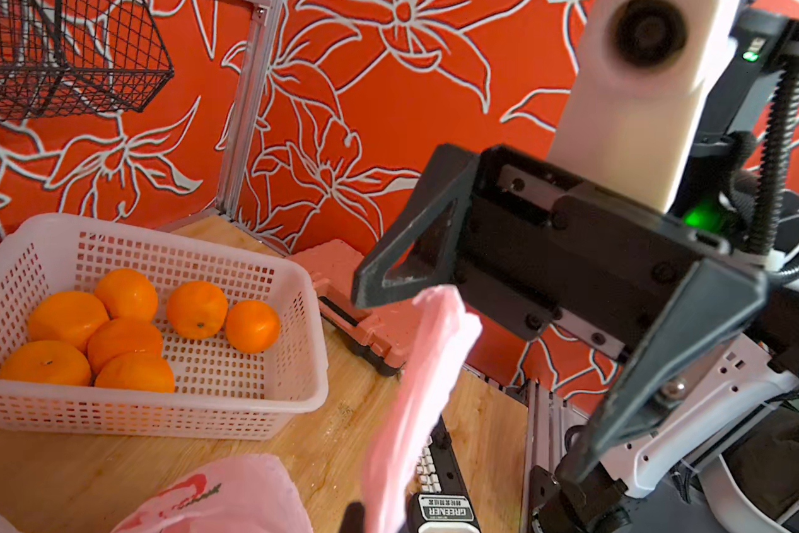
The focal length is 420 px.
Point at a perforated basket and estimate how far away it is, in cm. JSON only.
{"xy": [154, 413], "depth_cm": 42.5}
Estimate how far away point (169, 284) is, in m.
0.596
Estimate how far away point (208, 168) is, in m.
0.859
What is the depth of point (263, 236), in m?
0.964
